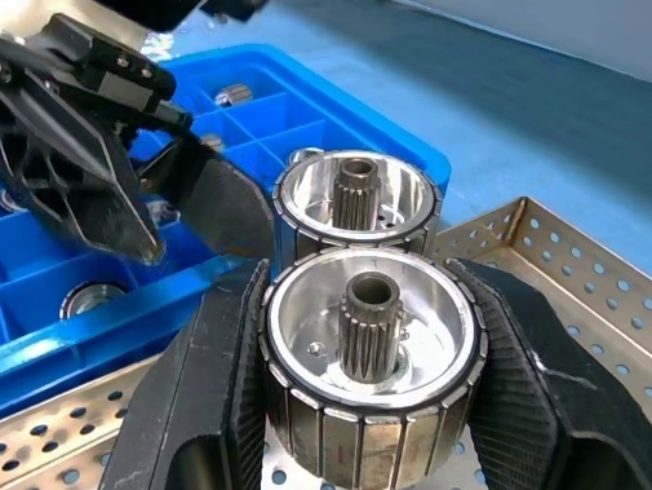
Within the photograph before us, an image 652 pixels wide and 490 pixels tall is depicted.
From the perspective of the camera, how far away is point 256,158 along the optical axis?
1.098ft

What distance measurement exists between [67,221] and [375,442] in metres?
0.096

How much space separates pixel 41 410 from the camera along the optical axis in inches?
7.16

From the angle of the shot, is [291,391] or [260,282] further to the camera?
[260,282]

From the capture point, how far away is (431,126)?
44.1 cm

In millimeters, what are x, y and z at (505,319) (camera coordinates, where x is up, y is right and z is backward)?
(-11, 26, -75)

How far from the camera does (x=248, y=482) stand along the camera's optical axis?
0.218ft

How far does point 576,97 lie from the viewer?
499 millimetres

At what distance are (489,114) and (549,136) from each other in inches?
2.15

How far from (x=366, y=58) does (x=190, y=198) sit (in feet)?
1.369

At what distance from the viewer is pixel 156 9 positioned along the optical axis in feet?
0.541

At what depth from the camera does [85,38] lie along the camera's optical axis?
149 mm

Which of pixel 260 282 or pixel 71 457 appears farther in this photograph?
pixel 71 457

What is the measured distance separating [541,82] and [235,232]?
0.458 m

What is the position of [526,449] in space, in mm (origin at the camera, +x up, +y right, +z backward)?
(-26, 25, -66)

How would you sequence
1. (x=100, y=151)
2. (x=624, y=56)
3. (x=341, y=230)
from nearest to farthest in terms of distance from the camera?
(x=341, y=230) < (x=100, y=151) < (x=624, y=56)

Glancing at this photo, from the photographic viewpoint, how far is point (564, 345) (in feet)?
0.229

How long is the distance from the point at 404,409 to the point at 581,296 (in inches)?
10.36

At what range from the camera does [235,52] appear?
0.398 m

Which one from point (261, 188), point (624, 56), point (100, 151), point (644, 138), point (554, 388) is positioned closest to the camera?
point (554, 388)

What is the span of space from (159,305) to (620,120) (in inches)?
17.61

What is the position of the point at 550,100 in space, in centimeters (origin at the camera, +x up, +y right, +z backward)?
(13.9, 21.5, -49.1)

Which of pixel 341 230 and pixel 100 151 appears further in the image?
pixel 100 151
